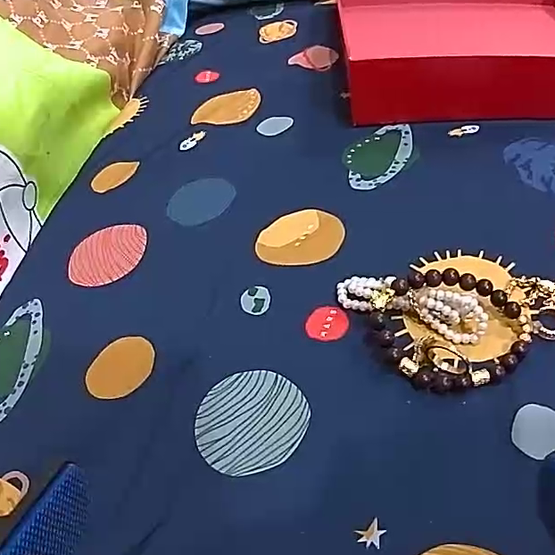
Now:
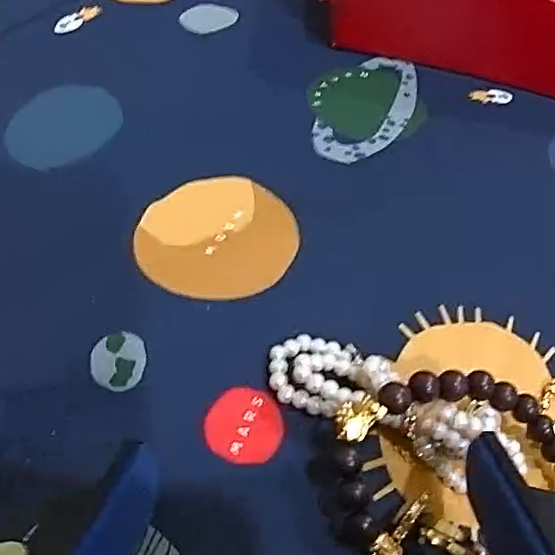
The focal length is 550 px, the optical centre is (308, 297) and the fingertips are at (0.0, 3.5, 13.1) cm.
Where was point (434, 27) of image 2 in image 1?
[415, 96]
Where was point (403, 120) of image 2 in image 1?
[404, 160]
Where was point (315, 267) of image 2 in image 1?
[356, 243]
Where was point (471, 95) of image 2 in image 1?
[450, 133]
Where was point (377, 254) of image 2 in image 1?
[393, 231]
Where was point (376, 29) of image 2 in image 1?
[380, 109]
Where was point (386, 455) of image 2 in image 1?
[407, 326]
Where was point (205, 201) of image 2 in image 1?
[291, 223]
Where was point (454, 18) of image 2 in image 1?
[425, 87]
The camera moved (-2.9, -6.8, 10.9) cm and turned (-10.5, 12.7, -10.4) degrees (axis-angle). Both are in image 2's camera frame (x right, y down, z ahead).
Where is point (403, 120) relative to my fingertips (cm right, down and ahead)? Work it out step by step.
In image 1: (404, 160)
Lens distortion: small
Without the rotation = (404, 160) rotated by (10.5, -12.7, 10.4) degrees = (317, 60)
Disparity in x = 317 − 403 = -86 px
Pixels from centre = 317 − 308 = 9 px
Depth = (focal length × move right − pixels from centre × move ahead) / disparity = (550 × (-2.9) − 9 × 10.9) / (-86) = (-1595 − 98.1) / (-86) = -1693.1 / (-86) = 19.7 cm
Right of the camera ≈ 3.6 cm
Down from the camera ≈ -6.7 cm
From the fingertips = (right, down, depth) − fingertips = (3.6, -6.7, 19.7) − (0.0, 3.5, 13.1) = (3.6, -10.2, 6.6) cm
If I closed now, would that point be between the fingertips? no
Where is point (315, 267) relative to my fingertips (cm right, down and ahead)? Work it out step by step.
In image 1: (356, 243)
Lens distortion: small
Without the rotation = (356, 243) rotated by (10.5, -12.7, 10.4) degrees = (252, 137)
Disparity in y = 137 − 267 = -130 px
Pixels from centre = 137 − 297 = -160 px
Depth = (focal length × move down − pixels from centre × move ahead) / disparity = (550 × (-6.8) − (-160) × 10.9) / (-130) = (-3740 − (-1744)) / (-130) = -1996 / (-130) = 15.4 cm
Right of the camera = (x − centre x) × depth / focal length = (315 − 308) × 15.4 / 550 = 0.2 cm
Down from the camera = (y − centre y) × depth / focal length = (267 − 297) × 15.4 / 550 = -0.8 cm
From the fingertips = (right, down, depth) − fingertips = (0.2, -0.8, 15.4) − (0.0, 3.5, 13.1) = (0.2, -4.3, 2.3) cm
If I closed now, would that point be between the fingertips? no
